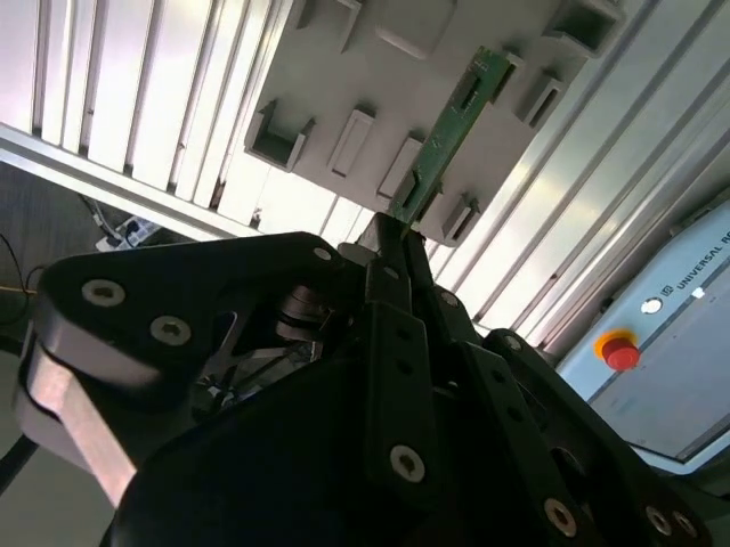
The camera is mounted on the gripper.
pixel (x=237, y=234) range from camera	42.2 centimeters
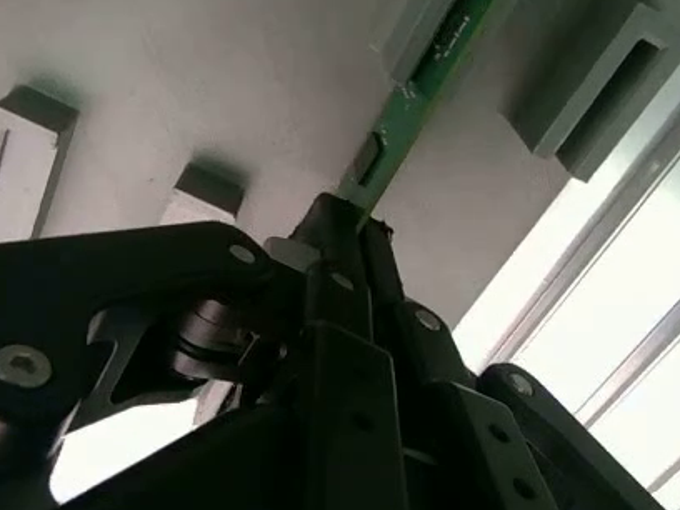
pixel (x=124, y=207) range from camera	17.6 centimeters
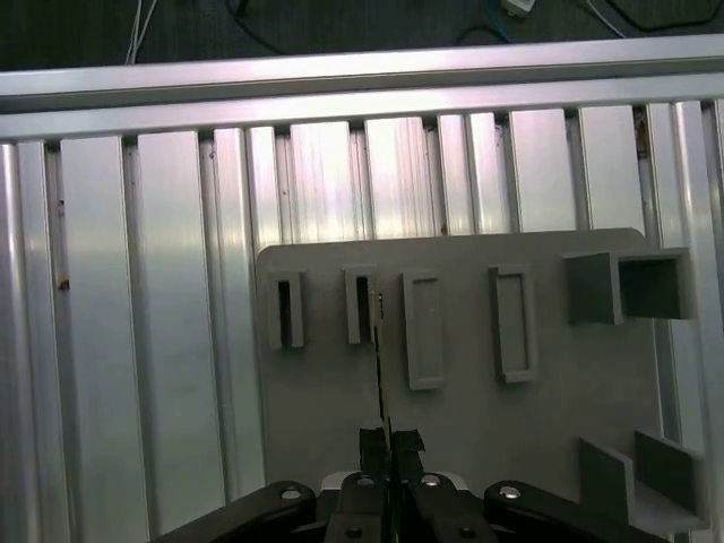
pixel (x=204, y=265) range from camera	23.3 centimeters
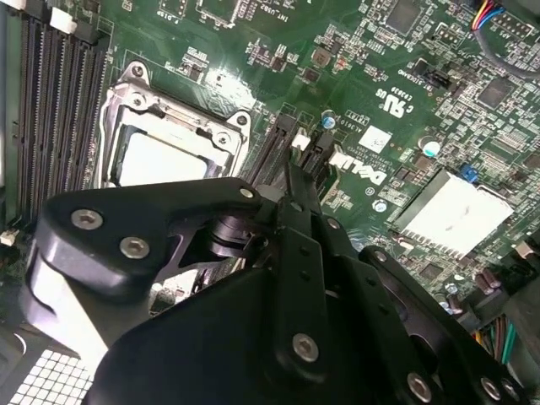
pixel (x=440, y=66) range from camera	15.3 centimeters
